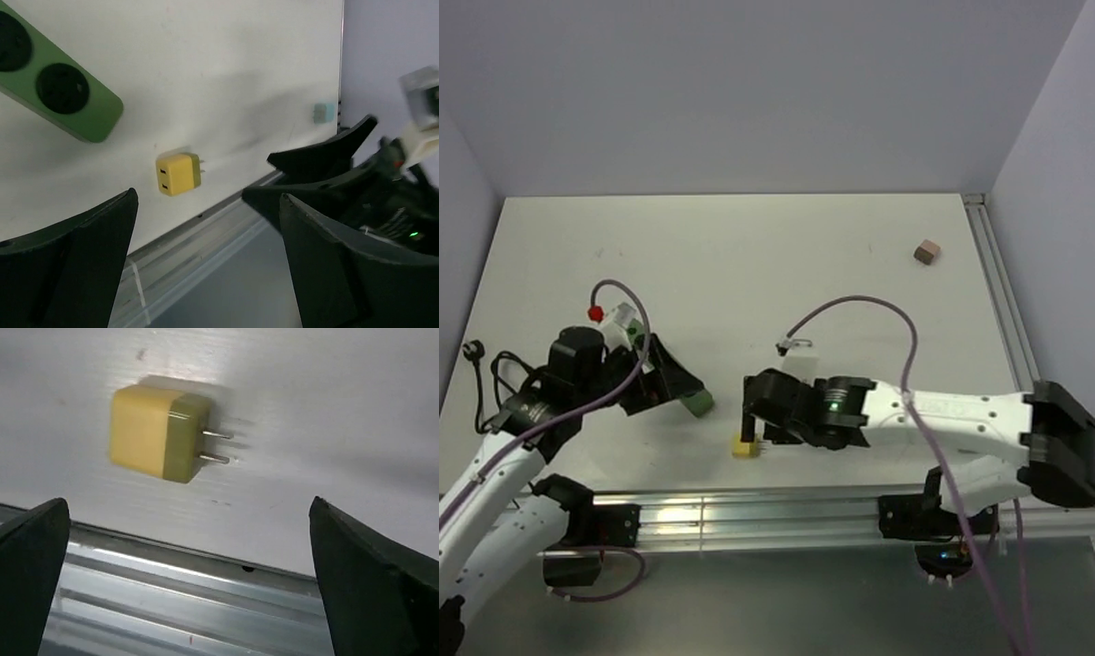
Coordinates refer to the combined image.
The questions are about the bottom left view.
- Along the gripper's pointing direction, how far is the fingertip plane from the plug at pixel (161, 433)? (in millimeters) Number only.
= 60
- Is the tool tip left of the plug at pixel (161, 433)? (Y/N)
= N
